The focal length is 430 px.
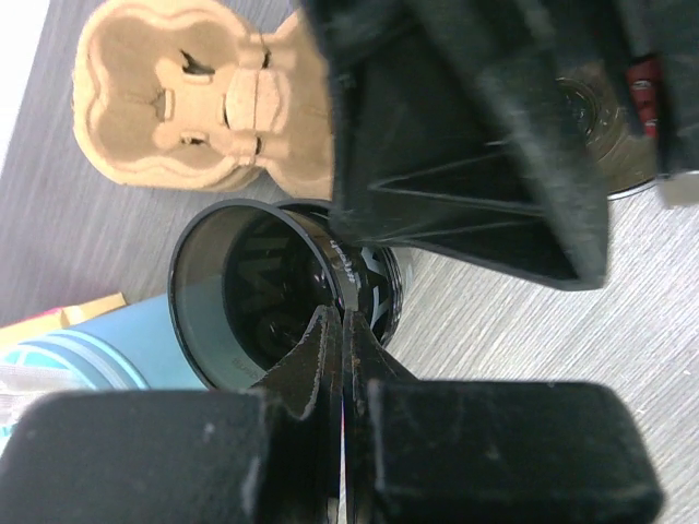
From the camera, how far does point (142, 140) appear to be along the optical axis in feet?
0.874

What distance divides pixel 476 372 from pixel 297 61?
8.80 inches

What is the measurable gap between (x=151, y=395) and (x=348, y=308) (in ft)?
0.389

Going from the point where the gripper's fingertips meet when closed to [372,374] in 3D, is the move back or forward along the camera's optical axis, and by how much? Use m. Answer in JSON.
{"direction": "back", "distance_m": 0.062}

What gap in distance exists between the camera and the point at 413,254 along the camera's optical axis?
287 millimetres

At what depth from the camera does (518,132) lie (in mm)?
59

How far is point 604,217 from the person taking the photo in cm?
7.9

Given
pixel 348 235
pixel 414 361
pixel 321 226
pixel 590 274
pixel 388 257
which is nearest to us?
pixel 590 274

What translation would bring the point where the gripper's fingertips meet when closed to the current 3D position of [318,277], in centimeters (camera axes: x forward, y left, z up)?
(7.5, 1.3, 1.1)

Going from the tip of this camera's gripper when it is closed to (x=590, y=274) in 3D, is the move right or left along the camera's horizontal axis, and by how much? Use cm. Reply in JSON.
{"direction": "right", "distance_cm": 4.8}

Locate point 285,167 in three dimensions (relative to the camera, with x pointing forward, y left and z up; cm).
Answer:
(23.9, 3.6, 5.4)

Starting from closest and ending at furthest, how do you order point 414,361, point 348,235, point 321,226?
point 348,235
point 321,226
point 414,361

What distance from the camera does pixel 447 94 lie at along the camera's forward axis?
75mm

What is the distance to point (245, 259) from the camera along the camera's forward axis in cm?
20.5

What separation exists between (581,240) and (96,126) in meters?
0.266

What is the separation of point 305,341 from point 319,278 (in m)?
0.114

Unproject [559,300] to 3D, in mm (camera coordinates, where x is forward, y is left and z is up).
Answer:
(263, -129, -22)

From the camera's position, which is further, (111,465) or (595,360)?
(595,360)

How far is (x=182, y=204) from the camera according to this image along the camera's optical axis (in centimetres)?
33.8

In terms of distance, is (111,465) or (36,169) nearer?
(111,465)

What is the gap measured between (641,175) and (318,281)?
18.3 centimetres

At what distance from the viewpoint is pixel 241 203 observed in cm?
16.4

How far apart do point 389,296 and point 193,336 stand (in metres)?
0.090

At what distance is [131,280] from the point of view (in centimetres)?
36.8

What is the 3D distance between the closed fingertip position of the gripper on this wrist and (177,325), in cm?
8.4

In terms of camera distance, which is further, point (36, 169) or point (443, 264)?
point (36, 169)

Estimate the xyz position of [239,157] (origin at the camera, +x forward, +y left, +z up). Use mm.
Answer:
(242, 63, 60)
